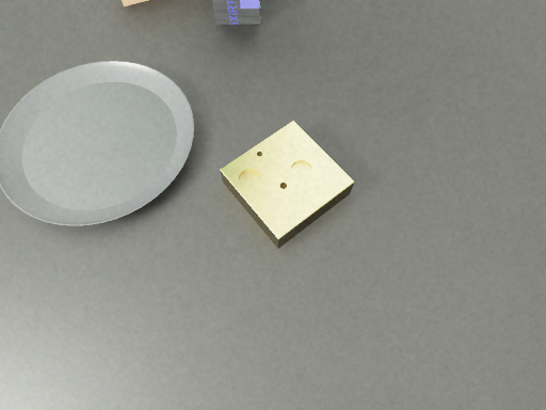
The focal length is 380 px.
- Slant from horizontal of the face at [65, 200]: 0 deg
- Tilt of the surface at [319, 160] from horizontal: 0 deg
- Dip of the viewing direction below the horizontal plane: 66 deg
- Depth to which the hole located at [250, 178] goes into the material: 0.6 cm
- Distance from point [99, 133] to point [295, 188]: 20.7 cm
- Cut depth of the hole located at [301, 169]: 0.4 cm
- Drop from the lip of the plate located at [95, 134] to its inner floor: 1.1 cm
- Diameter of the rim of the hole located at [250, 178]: 2.1 cm
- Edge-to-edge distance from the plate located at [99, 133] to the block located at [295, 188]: 3.7 cm
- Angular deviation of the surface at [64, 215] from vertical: 61 deg
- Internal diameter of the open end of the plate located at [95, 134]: 18.6 cm
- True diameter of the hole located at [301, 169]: 1.9 cm
